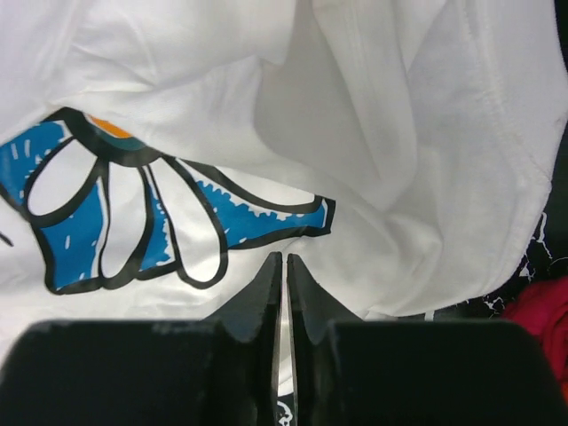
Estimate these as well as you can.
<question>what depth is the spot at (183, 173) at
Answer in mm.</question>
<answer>194</answer>
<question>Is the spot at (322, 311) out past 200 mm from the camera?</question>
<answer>no</answer>
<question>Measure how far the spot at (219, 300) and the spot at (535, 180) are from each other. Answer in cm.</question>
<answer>18.4</answer>
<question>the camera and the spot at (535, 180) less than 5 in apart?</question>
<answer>no</answer>
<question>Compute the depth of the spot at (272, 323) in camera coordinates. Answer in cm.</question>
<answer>8.1</answer>
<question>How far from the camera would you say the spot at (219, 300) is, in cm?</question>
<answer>22.2</answer>
